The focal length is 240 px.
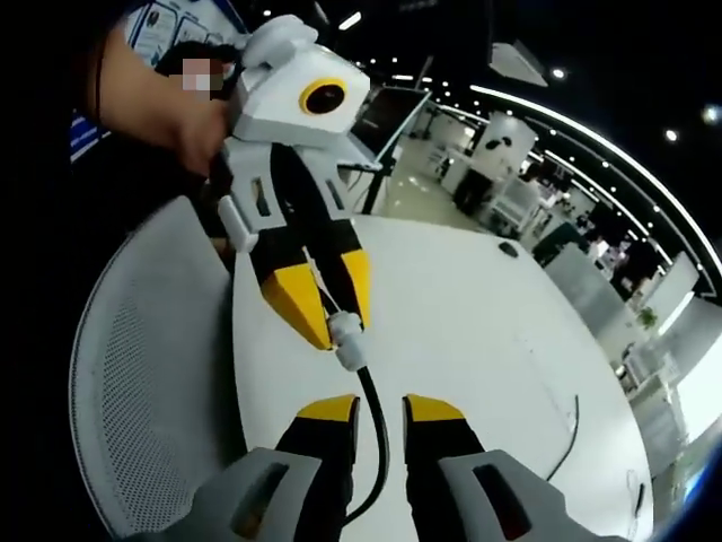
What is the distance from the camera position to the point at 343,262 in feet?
0.442

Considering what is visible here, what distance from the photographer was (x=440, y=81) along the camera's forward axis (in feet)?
13.078

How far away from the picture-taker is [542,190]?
2.693 m

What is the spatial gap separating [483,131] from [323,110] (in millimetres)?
5974

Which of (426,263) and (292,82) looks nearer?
(292,82)

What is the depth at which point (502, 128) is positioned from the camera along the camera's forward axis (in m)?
4.005

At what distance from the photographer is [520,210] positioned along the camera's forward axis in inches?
93.64

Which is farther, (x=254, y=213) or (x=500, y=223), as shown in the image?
(x=500, y=223)

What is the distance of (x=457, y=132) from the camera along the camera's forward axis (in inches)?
176.04

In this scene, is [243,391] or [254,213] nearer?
[254,213]

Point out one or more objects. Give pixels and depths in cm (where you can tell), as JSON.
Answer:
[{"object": "gland", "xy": [344, 334], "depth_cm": 11.6}, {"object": "cable", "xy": [378, 427]}, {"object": "grey mesh chair", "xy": [148, 374]}]

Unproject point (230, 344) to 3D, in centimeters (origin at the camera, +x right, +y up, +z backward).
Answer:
(-20.6, -9.3, -29.5)

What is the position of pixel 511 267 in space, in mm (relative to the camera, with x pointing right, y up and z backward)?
(522, 52, -787)

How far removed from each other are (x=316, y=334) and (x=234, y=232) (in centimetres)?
6.7

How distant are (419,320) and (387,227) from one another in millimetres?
313

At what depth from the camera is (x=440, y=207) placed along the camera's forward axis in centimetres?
329.4

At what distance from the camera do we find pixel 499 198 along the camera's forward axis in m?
2.531

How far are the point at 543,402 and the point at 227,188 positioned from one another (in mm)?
607
